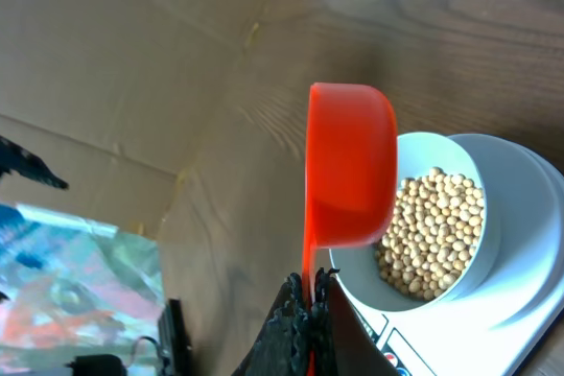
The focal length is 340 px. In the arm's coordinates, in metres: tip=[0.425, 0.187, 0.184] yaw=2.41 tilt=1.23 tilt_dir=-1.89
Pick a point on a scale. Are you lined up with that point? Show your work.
Scale: pixel (469, 335)
Going straight down, the gripper lands at: (546, 371)
Error right in the image: about -0.031 m
Error up in the image: about 0.021 m
Image right, in the arm's axes = (cos(yaw), sin(yaw)) = (cos(2.41), sin(2.41)) = (-0.744, 0.668)
Image up, in the arm's axes = (-sin(yaw), cos(yaw)) = (-0.668, -0.744)
Move = error right * image right + error up * image up = -0.031 * (-0.744, 0.668) + 0.021 * (-0.668, -0.744) = (0.009, -0.036) m
New position = tip + move = (0.425, 0.187) + (0.009, -0.036) = (0.434, 0.151) m
Length of the move = sqrt(0.009^2 + (-0.036)^2) = 0.037 m
Lined up (within 0.02 m)? 0.037 >= 0.02, so no
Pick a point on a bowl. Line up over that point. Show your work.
Bowl: pixel (427, 150)
Going straight down, the gripper lands at: (546, 371)
Error right in the image: about -0.002 m
Error up in the image: about 0.130 m
Image right, in the arm's axes = (cos(yaw), sin(yaw)) = (cos(2.41), sin(2.41)) = (-0.744, 0.668)
Image up, in the arm's axes = (-sin(yaw), cos(yaw)) = (-0.668, -0.744)
Move = error right * image right + error up * image up = -0.002 * (-0.744, 0.668) + 0.130 * (-0.668, -0.744) = (-0.085, -0.098) m
New position = tip + move = (0.425, 0.187) + (-0.085, -0.098) = (0.340, 0.089) m
Length of the move = sqrt((-0.085)^2 + (-0.098)^2) = 0.130 m
Lined up to begin with (within 0.02 m)? 0.130 >= 0.02, so no
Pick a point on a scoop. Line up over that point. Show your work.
Scoop: pixel (351, 134)
Going straight down, the gripper lands at: (546, 371)
Error right in the image: about 0.026 m (measured in the arm's xy plane; from this camera angle, the point appears left of the landing spot)
Error up in the image: about 0.046 m
Image right, in the arm's axes = (cos(yaw), sin(yaw)) = (cos(2.41), sin(2.41)) = (-0.744, 0.668)
Image up, in the arm's axes = (-sin(yaw), cos(yaw)) = (-0.668, -0.744)
Move = error right * image right + error up * image up = 0.026 * (-0.744, 0.668) + 0.046 * (-0.668, -0.744) = (-0.050, -0.017) m
New position = tip + move = (0.425, 0.187) + (-0.050, -0.017) = (0.375, 0.170) m
Length of the move = sqrt((-0.050)^2 + (-0.017)^2) = 0.053 m
Lined up to begin with (within 0.02 m)? 0.053 >= 0.02, so no
